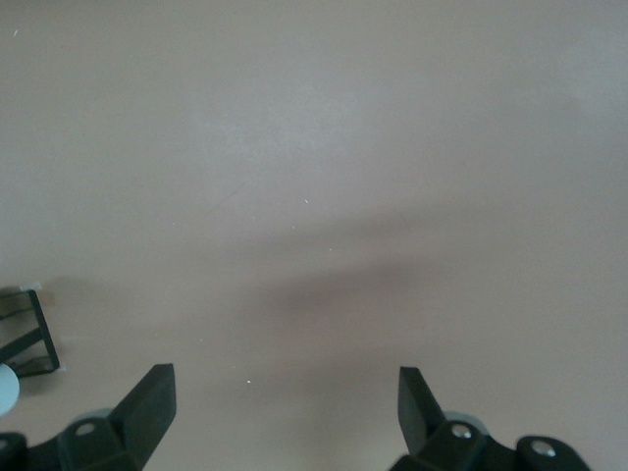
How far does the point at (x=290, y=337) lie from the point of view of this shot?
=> about 58.9 cm
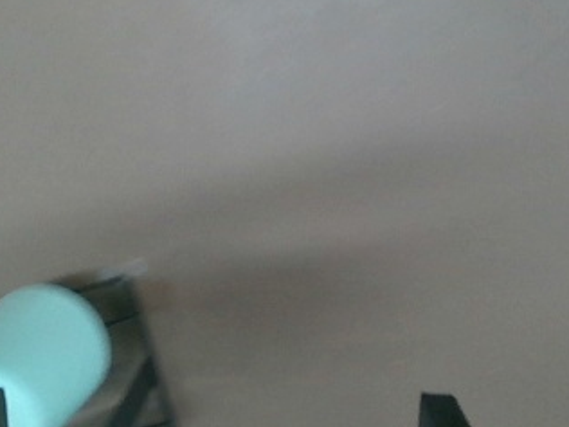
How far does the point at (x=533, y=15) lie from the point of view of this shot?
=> about 44.4 cm
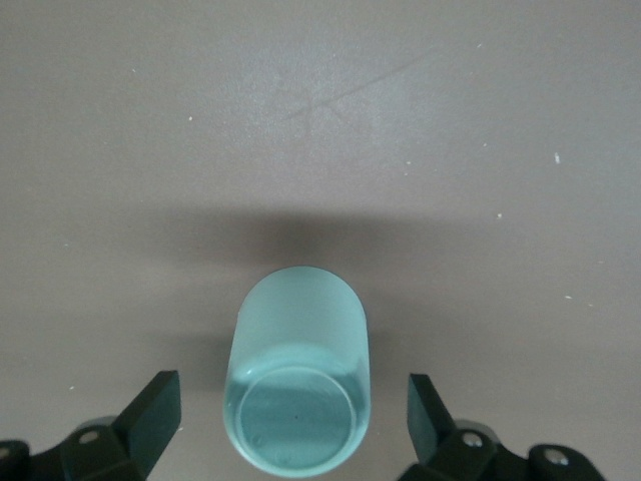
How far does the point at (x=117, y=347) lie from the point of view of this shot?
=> about 22.7 cm
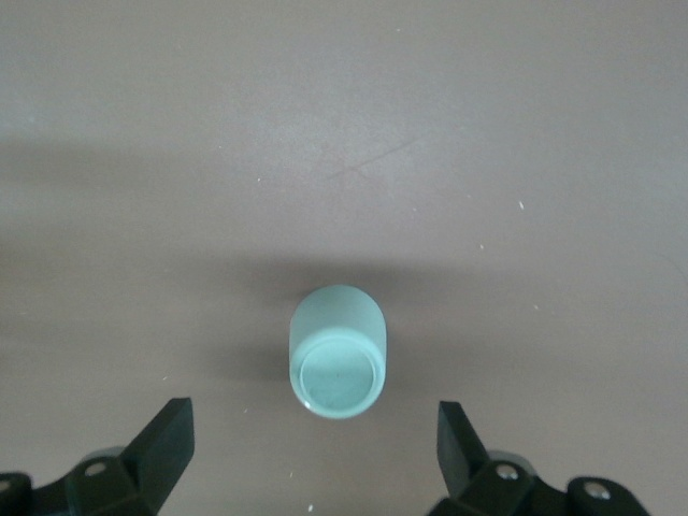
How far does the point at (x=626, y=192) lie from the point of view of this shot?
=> about 31.0 cm
